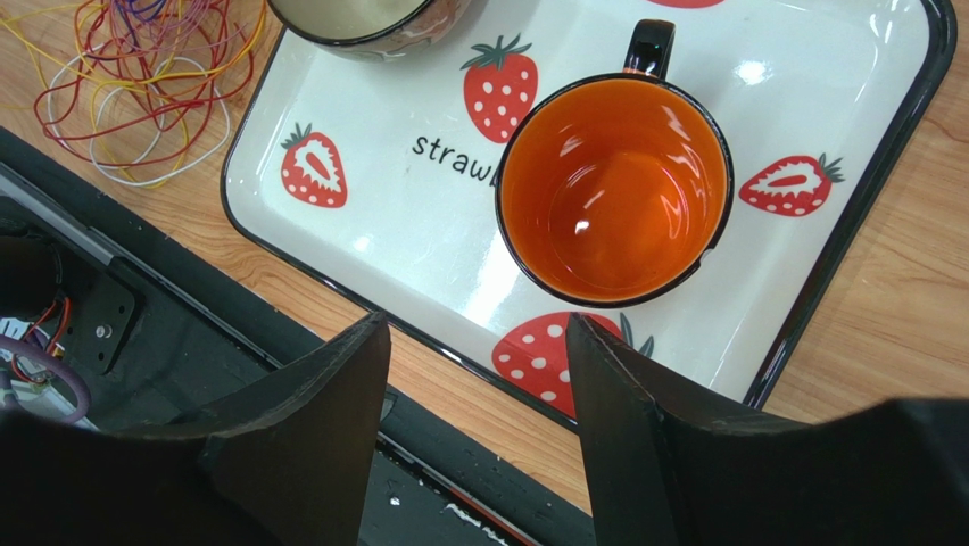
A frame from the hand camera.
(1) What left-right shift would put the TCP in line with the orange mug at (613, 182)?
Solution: The lateral shift required before the jaws line up with the orange mug at (613, 182) is 7.3 cm right.
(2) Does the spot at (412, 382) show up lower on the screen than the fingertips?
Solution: Yes.
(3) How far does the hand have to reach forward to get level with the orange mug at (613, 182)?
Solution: The approach-axis offset between the TCP and the orange mug at (613, 182) is 12.1 cm.
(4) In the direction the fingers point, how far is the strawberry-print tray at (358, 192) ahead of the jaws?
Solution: The axial distance from the jaws to the strawberry-print tray at (358, 192) is 15.9 cm.
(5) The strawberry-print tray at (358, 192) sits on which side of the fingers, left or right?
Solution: To center on the strawberry-print tray at (358, 192), the arm must translate left.
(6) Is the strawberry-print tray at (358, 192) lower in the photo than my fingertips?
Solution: No.
